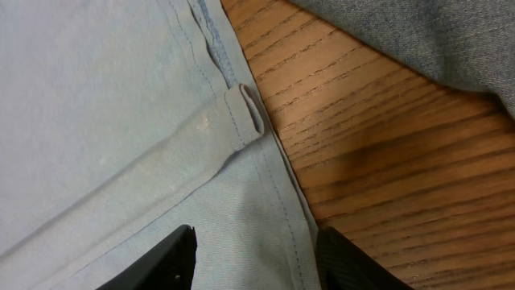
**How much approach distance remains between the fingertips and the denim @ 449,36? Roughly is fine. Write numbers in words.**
three centimetres

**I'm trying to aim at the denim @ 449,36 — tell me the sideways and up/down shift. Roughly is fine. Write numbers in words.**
right by seven centimetres and up by seven centimetres

